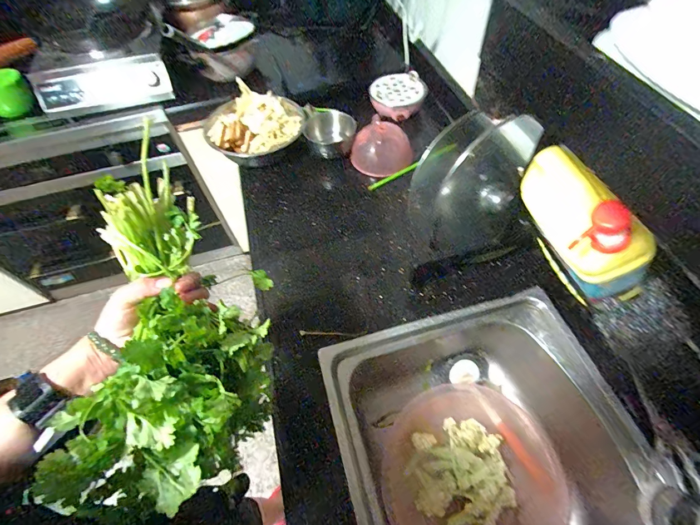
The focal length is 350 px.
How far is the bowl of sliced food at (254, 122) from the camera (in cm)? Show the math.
Edges: (218, 108), (290, 144)
Actual size ≈ 20.6 cm
Size in the image = √((290 − 218)² + (144 − 108)²) = 80 px
Distance = focal length × actual size / size in the image = 350 × 20.6 / 80 = 90.1 cm
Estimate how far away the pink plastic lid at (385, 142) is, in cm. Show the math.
Edges: (400, 127), (358, 171)
Actual size ≈ 14.6 cm
Size in the image = √((400 − 358)² + (171 − 127)²) = 61 px
Distance = focal length × actual size / size in the image = 350 × 14.6 / 61 = 83.8 cm
